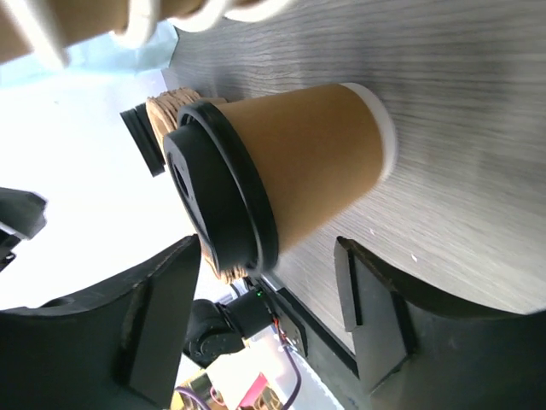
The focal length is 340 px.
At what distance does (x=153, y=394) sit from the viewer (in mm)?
96

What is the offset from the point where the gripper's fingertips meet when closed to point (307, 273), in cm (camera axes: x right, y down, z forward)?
(3.8, 5.6, 21.0)

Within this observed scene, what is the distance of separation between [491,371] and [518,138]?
0.334ft

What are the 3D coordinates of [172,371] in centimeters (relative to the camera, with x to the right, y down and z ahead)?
(-3.5, 5.7, 11.4)

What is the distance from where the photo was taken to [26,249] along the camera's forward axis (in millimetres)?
612

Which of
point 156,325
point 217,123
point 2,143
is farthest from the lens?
point 2,143

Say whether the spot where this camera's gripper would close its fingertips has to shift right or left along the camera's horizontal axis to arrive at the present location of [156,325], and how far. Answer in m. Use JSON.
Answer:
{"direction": "left", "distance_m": 0.032}

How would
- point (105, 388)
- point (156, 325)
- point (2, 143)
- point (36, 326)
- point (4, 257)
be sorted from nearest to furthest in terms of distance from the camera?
point (36, 326) → point (105, 388) → point (156, 325) → point (4, 257) → point (2, 143)

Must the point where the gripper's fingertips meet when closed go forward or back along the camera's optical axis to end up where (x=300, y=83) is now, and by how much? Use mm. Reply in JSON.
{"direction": "forward", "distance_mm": 75}

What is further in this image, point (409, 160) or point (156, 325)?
point (409, 160)

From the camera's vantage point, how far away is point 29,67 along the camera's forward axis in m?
0.35

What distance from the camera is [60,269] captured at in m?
0.66

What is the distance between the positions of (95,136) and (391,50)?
0.59 meters

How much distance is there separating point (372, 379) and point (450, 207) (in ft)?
0.31

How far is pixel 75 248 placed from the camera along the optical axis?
656 mm

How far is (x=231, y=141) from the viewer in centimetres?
13.0

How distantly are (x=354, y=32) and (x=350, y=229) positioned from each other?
0.435 feet

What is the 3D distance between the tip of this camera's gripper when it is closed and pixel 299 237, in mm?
15

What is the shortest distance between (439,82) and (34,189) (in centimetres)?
66.1

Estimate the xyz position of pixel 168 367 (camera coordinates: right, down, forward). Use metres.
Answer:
(-0.035, 0.054, 0.109)

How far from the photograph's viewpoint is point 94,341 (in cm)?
6.5

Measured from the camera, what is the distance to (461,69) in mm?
128

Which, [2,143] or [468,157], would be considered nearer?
[468,157]

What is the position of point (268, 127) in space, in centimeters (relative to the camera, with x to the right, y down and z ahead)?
(-0.3, -3.2, 14.0)

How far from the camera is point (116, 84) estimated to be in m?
0.58

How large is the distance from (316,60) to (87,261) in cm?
65.8

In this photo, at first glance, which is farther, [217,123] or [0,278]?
[0,278]
